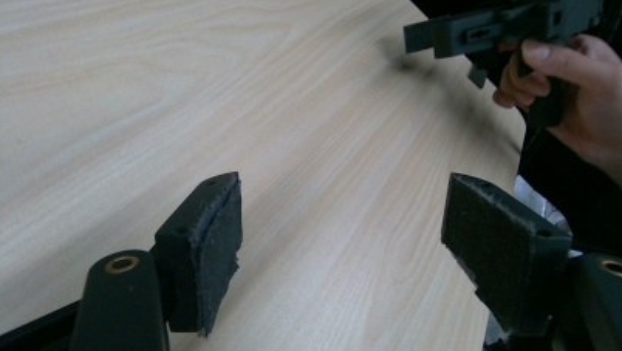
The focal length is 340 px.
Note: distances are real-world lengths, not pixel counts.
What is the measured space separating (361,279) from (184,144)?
11.4cm

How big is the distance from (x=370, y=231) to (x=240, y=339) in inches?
3.71

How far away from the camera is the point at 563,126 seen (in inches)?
11.37

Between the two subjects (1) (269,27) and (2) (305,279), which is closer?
(2) (305,279)

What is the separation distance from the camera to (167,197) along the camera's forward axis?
149 millimetres

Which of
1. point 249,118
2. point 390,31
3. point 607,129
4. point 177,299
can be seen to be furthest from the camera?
point 390,31

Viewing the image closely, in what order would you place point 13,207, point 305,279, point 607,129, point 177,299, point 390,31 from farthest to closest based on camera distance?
point 390,31
point 607,129
point 305,279
point 13,207
point 177,299

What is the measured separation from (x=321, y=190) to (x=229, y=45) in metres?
0.110

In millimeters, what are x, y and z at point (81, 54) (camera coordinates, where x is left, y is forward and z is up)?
(111, 161, 58)

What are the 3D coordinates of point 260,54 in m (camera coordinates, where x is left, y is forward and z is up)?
(0.034, 0.223, 0.081)

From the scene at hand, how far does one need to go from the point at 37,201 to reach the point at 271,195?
0.096 m

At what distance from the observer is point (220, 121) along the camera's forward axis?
0.598 feet

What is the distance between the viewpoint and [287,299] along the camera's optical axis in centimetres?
15.4

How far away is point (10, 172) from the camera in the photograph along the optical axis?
0.125 metres

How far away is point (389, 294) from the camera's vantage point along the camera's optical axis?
0.598 feet

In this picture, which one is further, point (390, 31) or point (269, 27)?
point (390, 31)

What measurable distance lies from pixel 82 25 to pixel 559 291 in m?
0.219

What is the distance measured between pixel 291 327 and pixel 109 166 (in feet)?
0.348

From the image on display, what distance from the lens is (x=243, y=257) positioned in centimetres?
15.3

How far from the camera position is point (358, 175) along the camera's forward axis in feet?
0.701

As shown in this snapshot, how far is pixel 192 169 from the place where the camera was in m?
0.161

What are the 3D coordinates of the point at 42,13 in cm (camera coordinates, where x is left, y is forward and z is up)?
(13.0, 16.1, 7.9)
